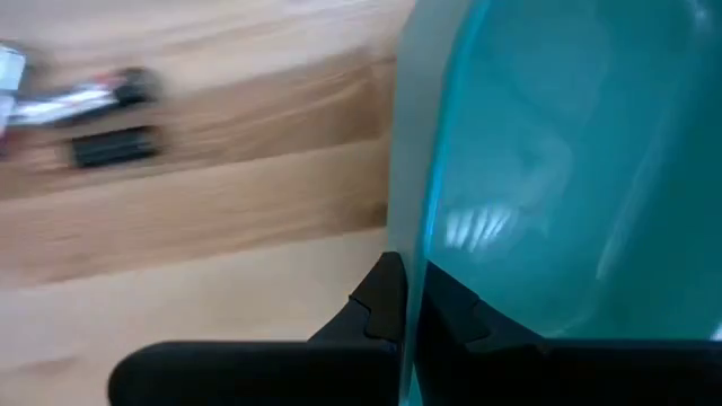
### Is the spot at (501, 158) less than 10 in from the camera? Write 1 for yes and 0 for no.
1

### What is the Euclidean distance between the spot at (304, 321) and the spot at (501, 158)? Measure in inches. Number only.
5.0

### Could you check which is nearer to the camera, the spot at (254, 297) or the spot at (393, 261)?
spot at (393, 261)

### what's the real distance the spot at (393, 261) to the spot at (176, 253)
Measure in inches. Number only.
4.9

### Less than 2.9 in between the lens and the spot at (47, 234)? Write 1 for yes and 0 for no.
0

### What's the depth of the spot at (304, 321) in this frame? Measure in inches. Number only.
7.5

